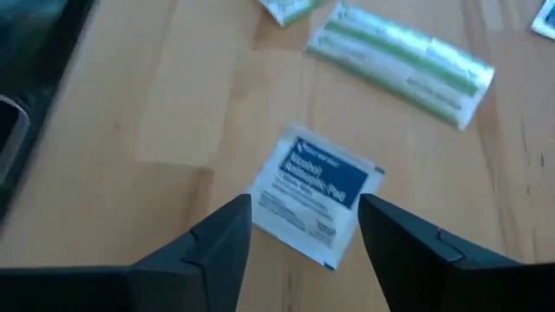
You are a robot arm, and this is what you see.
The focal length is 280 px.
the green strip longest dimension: 0.09 m.
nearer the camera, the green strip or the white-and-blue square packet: The white-and-blue square packet.
